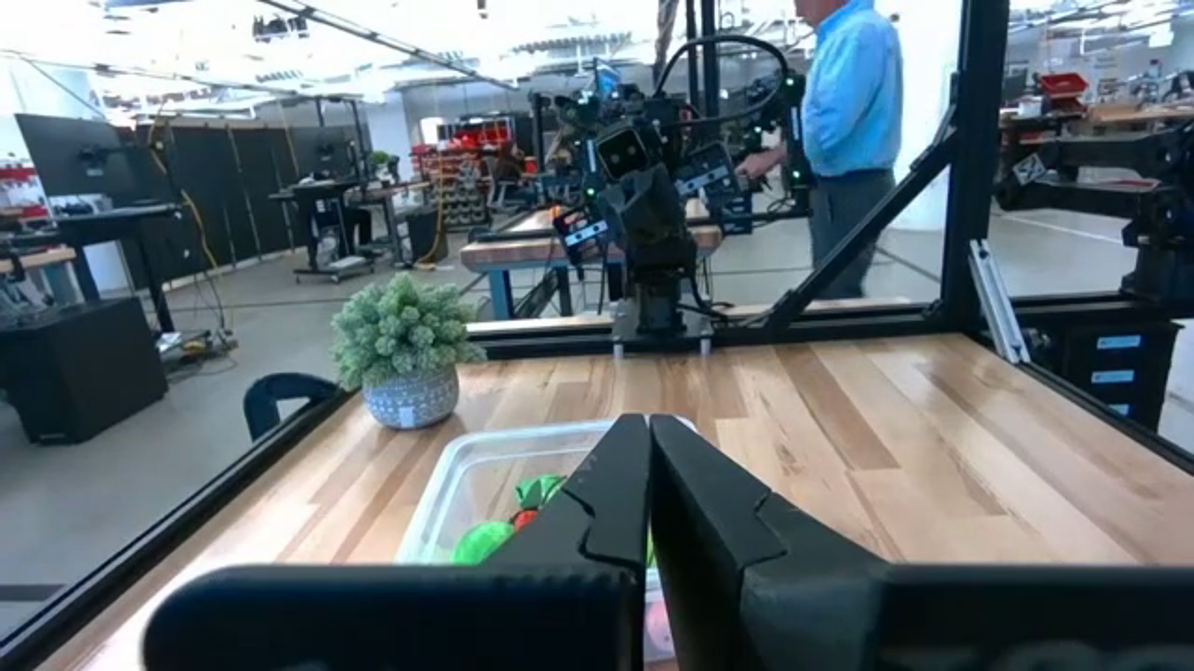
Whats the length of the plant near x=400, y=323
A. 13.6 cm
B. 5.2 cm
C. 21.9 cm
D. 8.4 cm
A
